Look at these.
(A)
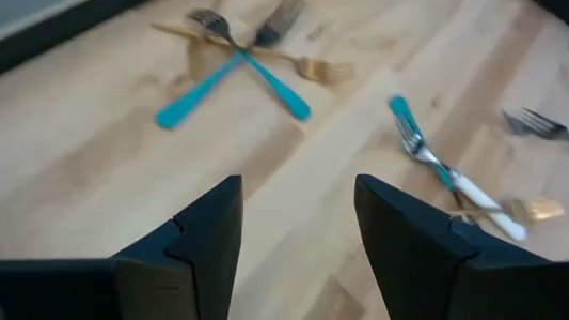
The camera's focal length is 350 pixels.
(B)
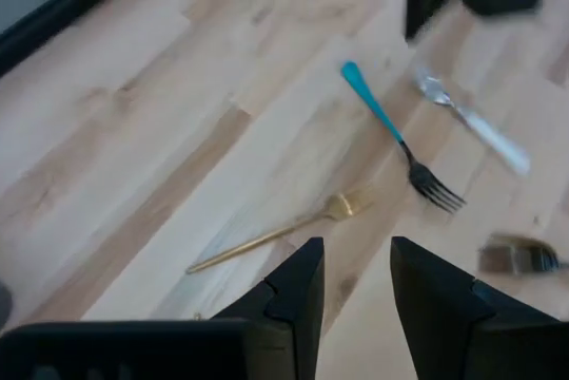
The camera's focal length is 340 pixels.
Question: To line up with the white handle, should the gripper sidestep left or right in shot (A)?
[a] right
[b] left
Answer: [a] right

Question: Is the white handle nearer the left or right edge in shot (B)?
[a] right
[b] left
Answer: [a] right

